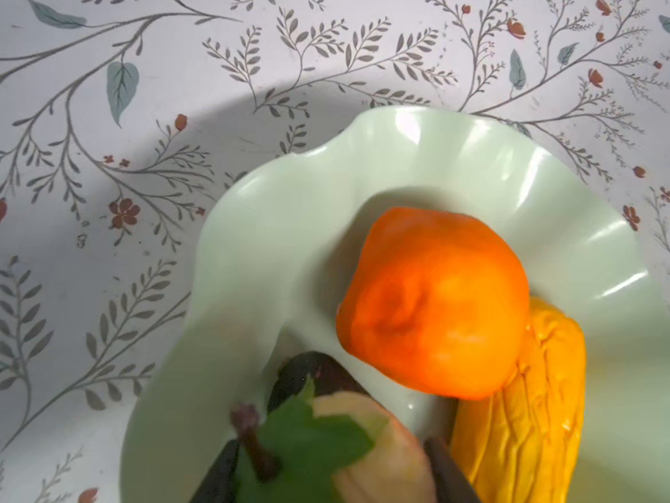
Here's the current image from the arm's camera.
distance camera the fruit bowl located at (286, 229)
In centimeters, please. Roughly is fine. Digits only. 16
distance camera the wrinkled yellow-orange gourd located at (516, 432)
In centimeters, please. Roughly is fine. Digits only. 16
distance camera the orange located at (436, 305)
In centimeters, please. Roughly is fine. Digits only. 14
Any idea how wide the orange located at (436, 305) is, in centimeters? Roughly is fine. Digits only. 7
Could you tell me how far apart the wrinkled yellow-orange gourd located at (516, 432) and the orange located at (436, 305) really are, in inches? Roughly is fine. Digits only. 3
